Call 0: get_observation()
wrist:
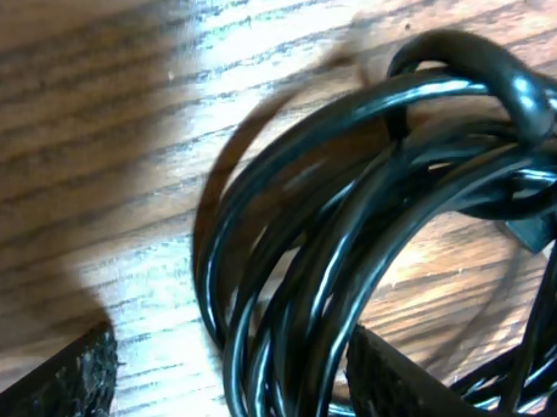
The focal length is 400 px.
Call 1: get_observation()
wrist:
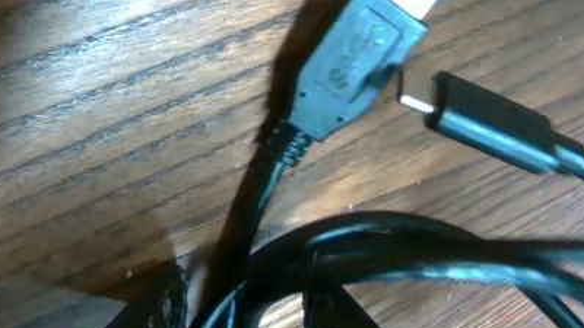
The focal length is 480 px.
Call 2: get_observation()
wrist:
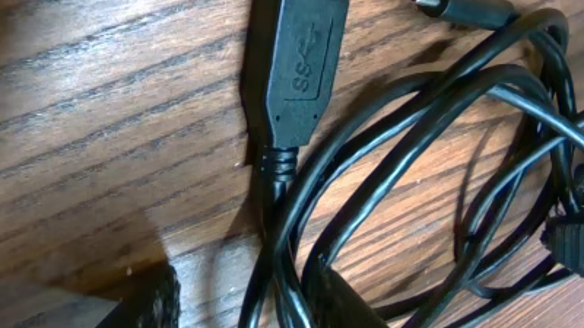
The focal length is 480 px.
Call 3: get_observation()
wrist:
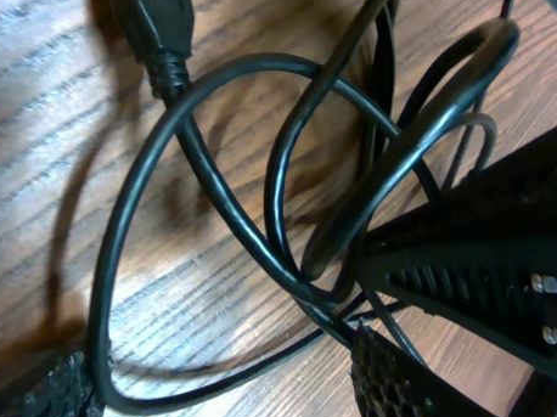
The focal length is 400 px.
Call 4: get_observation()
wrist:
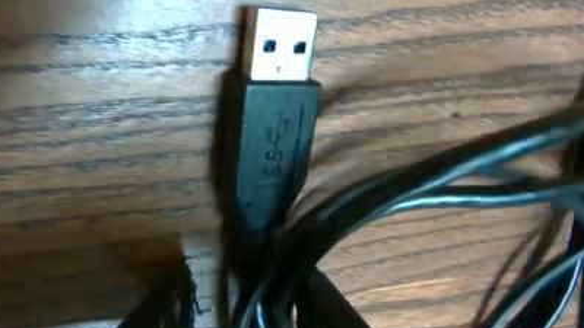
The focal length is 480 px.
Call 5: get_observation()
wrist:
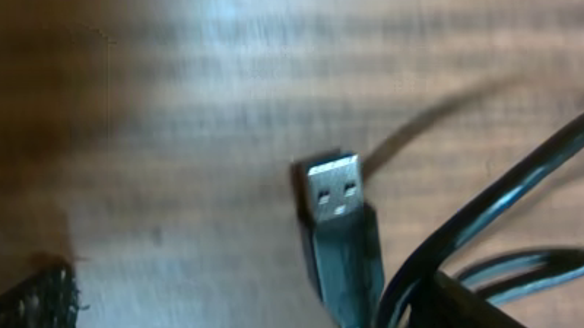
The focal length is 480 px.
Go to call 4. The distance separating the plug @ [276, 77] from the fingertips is 4.3 centimeters.
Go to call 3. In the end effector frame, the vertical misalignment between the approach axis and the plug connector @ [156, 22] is 7.0 centimeters up.
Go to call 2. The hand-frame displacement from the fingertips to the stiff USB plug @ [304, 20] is 1.1 centimeters to the right, 5.2 centimeters up and 1.1 centimeters forward.
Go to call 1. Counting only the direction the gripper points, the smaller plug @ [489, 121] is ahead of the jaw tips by 1.9 centimeters.
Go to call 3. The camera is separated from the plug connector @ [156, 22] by 8.4 centimeters.
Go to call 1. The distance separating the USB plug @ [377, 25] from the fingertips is 5.8 centimeters.
